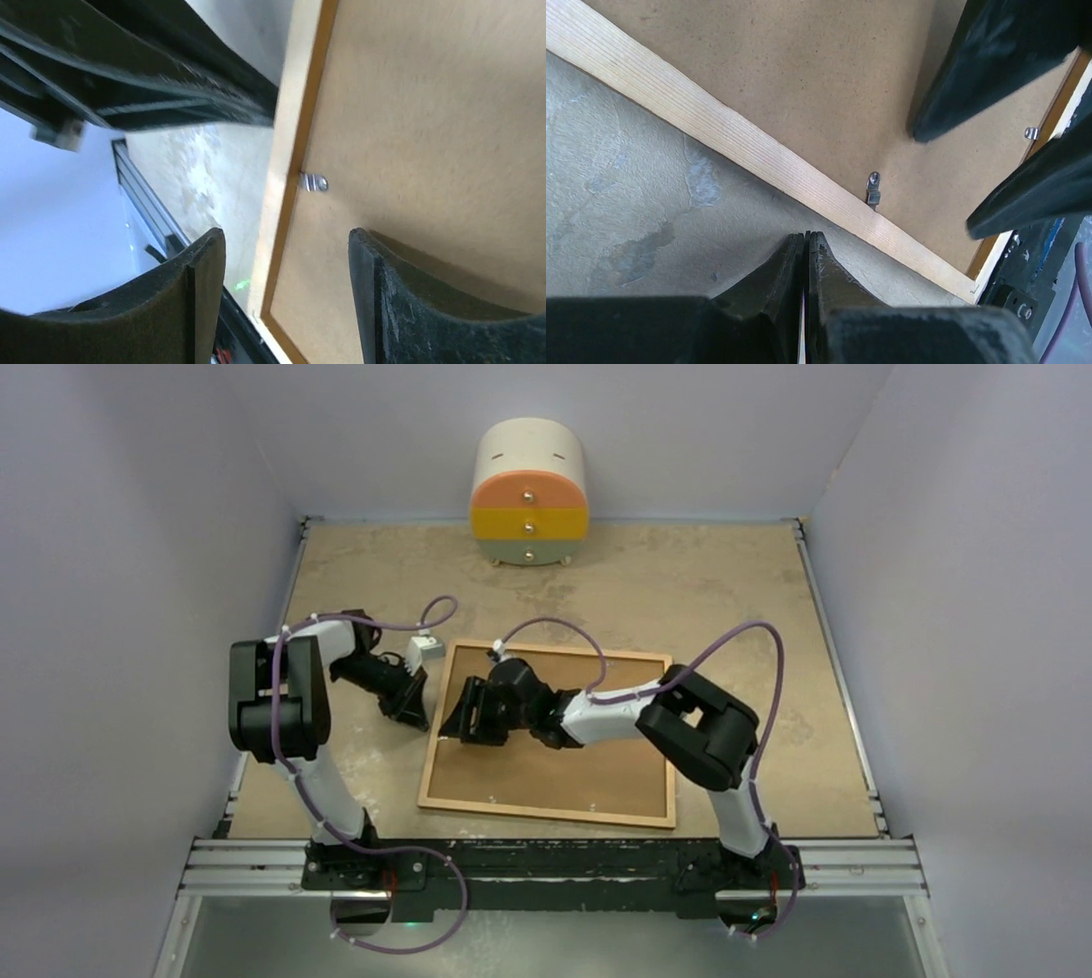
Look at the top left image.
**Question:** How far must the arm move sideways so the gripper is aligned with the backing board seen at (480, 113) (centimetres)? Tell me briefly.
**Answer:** From here, 5.3 cm right.

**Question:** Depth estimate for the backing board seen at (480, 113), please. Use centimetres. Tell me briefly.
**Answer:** Around 10.1 cm.

